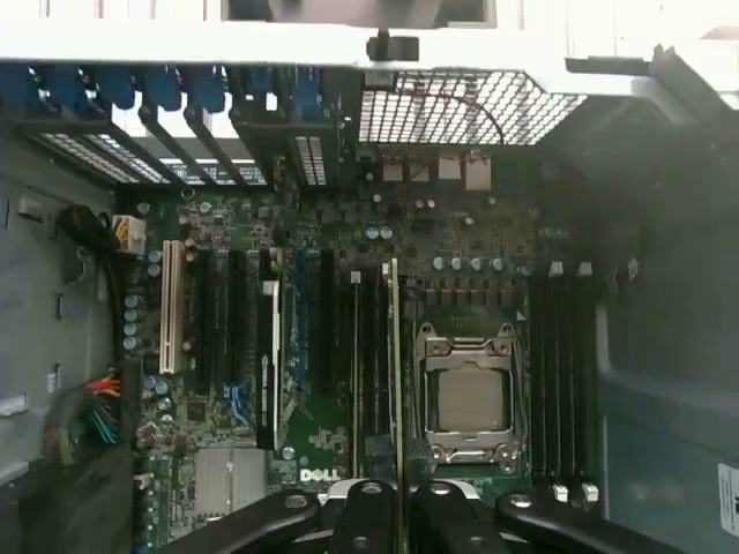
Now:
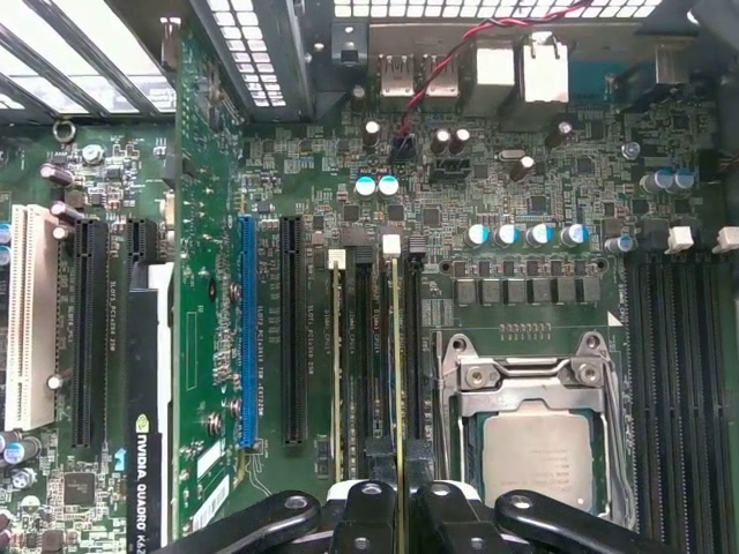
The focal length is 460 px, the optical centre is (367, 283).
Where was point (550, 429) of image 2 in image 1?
[478, 380]
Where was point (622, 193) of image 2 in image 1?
[528, 239]
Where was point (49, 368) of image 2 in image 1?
[180, 338]
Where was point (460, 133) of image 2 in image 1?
[429, 202]
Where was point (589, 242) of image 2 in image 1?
[507, 268]
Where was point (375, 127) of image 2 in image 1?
[379, 198]
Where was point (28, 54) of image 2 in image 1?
[192, 164]
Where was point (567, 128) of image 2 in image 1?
[493, 201]
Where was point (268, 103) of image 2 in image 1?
[316, 183]
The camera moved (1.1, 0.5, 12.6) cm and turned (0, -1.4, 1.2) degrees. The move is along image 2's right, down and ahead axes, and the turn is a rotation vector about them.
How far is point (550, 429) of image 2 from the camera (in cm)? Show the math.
Same point in image 1: (478, 380)
Lens distortion: small
With the camera's turn undone = (478, 380) rotated by (0, 1.4, -1.2) degrees = (492, 378)
Disparity in x = 492 − 550 = -58 px
Pixels from centre = 492 − 367 = 125 px
Depth = (focal length × move right − pixels from centre × move ahead) ÷ disparity = (460 × 1.1 − 125 × 12.6) ÷ (-58) = (506 − 1575) ÷ (-58) = -1069 ÷ (-58) = 18.4 cm
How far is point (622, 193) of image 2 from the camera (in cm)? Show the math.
Same point in image 1: (528, 239)
Lens distortion: small
With the camera's turn undone = (528, 239) rotated by (0, 1.4, -1.2) degrees = (540, 235)
Disparity in x = 540 − 622 = -82 px
Pixels from centre = 540 − 367 = 173 px
Depth = (focal length × move right − pixels from centre × move ahead) ÷ disparity = (460 × 1.1 − 173 × 12.6) ÷ (-82) = (506 − 2179.8) ÷ (-82) = -1673.8 ÷ (-82) = 20.4 cm
